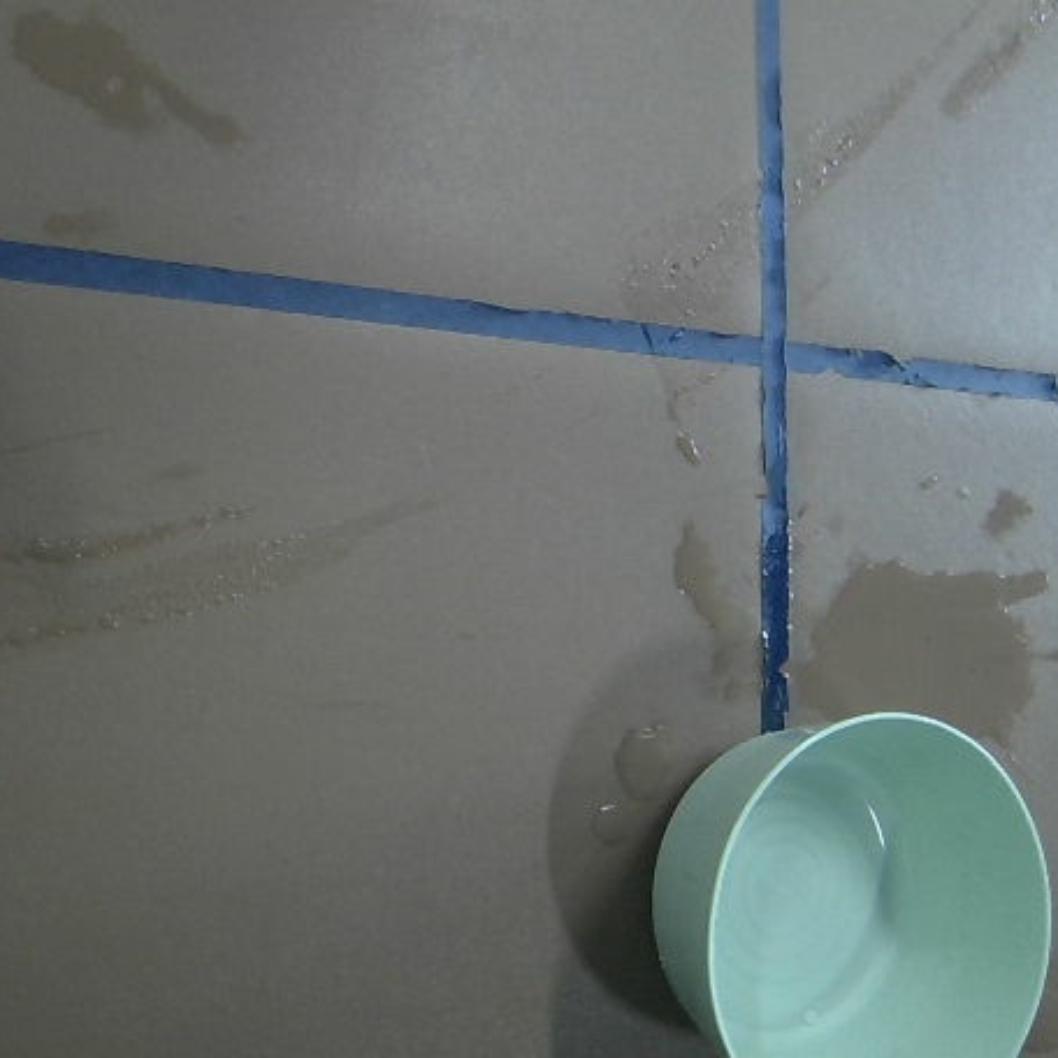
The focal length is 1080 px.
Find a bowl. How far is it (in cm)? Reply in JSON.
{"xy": [852, 889], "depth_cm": 34.2}
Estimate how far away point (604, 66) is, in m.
0.338
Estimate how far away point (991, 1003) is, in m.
0.319
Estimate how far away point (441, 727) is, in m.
0.306
